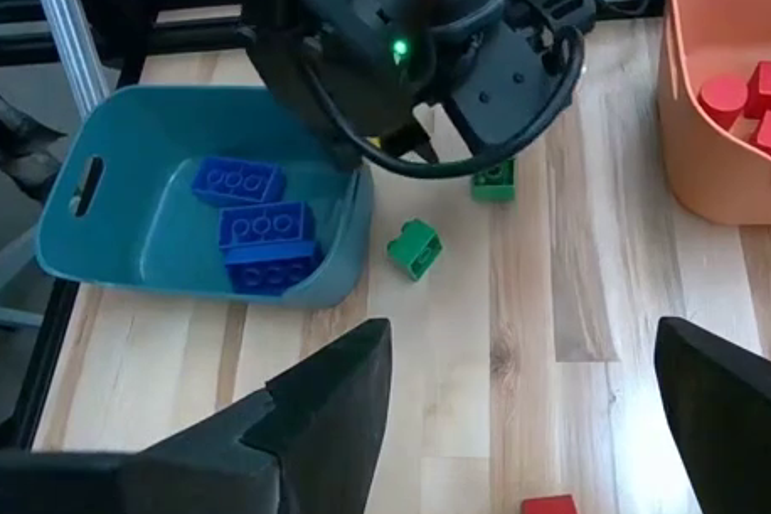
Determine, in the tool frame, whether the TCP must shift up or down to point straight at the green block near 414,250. Down
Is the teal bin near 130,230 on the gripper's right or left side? Left
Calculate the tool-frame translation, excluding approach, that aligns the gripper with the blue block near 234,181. 0.187m to the left, 0.041m down
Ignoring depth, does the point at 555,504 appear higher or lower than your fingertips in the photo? Lower
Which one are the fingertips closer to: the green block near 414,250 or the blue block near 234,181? The green block
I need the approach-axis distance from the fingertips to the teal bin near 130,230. 0.293m
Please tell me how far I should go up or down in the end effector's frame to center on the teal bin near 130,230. 0.074m down
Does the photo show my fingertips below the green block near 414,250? Yes
